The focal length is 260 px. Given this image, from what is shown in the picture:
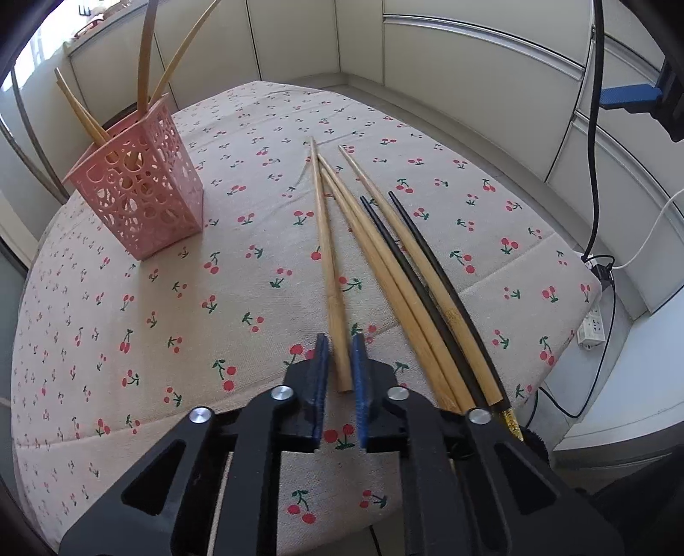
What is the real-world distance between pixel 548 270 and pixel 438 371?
0.11 metres

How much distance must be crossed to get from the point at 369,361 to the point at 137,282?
0.601 feet

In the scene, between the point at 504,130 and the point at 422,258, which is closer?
the point at 422,258

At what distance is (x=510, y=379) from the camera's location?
109mm

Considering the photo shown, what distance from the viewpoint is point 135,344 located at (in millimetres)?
131

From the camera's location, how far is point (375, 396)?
0.253ft

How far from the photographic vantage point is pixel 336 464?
9.6 cm

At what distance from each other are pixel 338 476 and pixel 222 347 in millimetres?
88

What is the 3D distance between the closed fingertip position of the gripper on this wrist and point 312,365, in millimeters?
39

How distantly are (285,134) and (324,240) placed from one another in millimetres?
174

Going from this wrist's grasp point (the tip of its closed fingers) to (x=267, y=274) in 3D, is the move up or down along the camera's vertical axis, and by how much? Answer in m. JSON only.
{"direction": "up", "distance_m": 0.037}

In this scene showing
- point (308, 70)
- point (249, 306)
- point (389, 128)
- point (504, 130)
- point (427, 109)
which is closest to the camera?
point (249, 306)

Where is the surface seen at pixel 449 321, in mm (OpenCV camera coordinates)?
(55, 21, 125)

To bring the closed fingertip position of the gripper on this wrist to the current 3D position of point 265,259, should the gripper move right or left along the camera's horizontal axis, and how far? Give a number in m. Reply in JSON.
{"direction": "left", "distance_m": 0.048}

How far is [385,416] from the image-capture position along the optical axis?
6.9cm

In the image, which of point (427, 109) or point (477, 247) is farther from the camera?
point (427, 109)

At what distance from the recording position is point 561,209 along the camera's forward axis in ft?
1.55

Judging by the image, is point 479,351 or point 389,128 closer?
point 479,351

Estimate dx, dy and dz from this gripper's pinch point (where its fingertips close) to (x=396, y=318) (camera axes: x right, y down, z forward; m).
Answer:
(0.028, -0.014, 0.003)

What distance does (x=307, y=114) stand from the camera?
11.35 inches

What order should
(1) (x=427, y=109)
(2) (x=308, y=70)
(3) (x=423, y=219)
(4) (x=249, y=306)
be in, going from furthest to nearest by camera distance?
(2) (x=308, y=70)
(1) (x=427, y=109)
(3) (x=423, y=219)
(4) (x=249, y=306)

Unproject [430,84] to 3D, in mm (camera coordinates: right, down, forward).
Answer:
(284, -622, 641)

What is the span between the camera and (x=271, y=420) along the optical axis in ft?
0.20

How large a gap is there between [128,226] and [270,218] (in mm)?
112

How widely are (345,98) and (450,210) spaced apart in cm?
27.2

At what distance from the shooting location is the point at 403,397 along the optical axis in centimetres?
7.3

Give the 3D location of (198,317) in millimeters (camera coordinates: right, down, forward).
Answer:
(-86, 23, 140)
